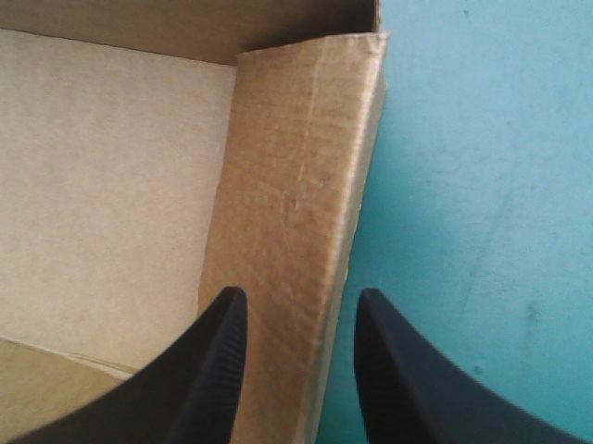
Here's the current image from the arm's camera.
[request] quick check: the surface at (534, 419) or the surface at (49, 389) closer to cam? Tell me briefly.
[reply] That's the surface at (534, 419).
[request] quick check: the surface at (195, 377) or the surface at (176, 284) closer to cam? Tell me briefly.
[reply] That's the surface at (195, 377).
[request] quick check: the surface at (579, 67) or the surface at (19, 71) closer to cam? Tell me briefly.
[reply] That's the surface at (579, 67).
[request] The surface at (568, 204) is how far from the camera? A rough figure will do. Tell me briefly.
[reply] Roughly 21 cm from the viewpoint.
[request] Checking: how far is the surface at (195, 377) from the surface at (19, 71)? A rough figure will do. Tell me briefly.
[reply] Best guess: 25 cm.
